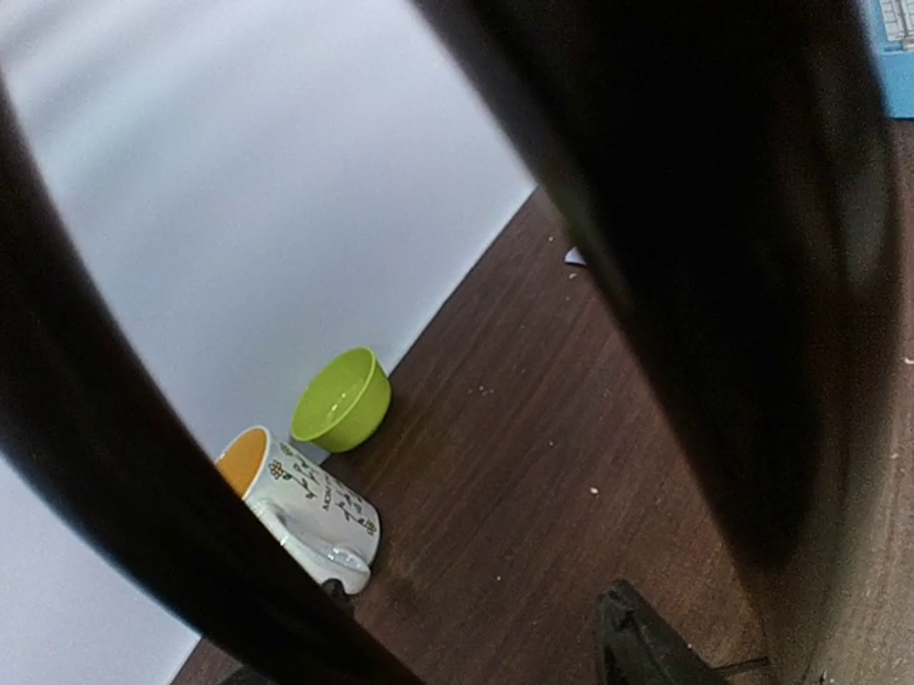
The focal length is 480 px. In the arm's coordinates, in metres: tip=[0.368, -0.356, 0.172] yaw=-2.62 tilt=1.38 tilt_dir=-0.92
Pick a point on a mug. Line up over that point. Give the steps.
Mug: at (307, 500)
Going straight down, the gripper lands: below the image
Offset right in the image ≈ -0.180 m
Offset up in the image ≈ 0.136 m
Image right, in the arm's axes = (cos(yaw), sin(yaw)) = (cos(-2.62), sin(-2.62)) = (-0.867, -0.498)
Image up, in the arm's axes = (-sin(yaw), cos(yaw)) = (0.498, -0.867)
Move = offset right × image right + offset up × image up = -0.180 × (-0.867, -0.498) + 0.136 × (0.498, -0.867) = (0.224, -0.028) m
Target = tip + move = (0.368, -0.356) + (0.224, -0.028) = (0.592, -0.384) m
Distance to move = √(0.224² + (-0.028)²) = 0.226 m
Lined up before the move (within 0.02 m)? 0.226 ≥ 0.02, so no
